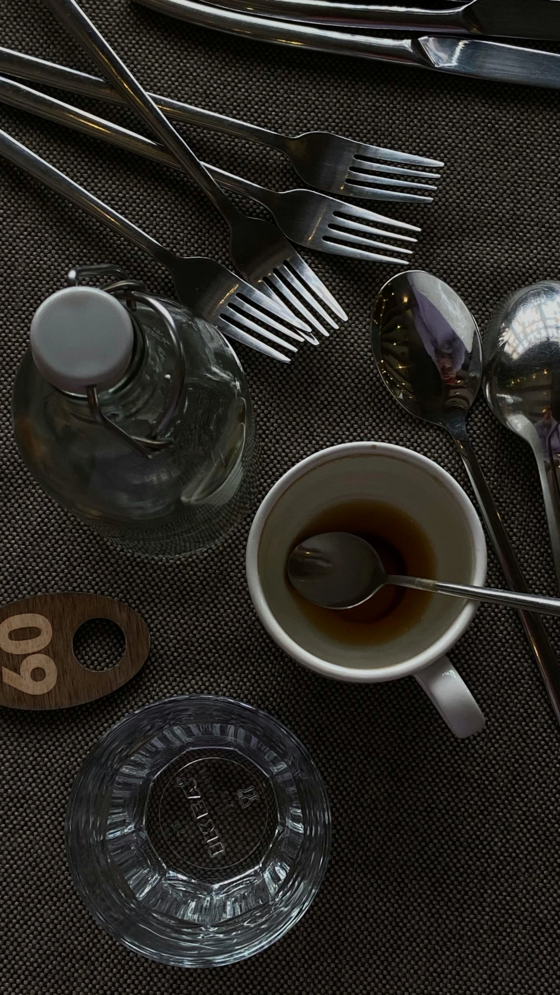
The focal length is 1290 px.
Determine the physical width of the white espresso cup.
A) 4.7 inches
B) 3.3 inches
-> B) 3.3 inches
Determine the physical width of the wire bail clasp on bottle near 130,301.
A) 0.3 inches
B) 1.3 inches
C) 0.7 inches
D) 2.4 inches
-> B) 1.3 inches
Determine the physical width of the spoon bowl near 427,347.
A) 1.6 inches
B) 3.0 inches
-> A) 1.6 inches
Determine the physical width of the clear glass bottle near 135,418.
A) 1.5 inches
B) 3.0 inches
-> B) 3.0 inches
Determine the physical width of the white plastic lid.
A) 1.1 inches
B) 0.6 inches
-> A) 1.1 inches
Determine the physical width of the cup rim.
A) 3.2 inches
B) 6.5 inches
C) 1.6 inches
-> A) 3.2 inches
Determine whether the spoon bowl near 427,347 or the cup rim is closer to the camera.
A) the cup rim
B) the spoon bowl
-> A) the cup rim
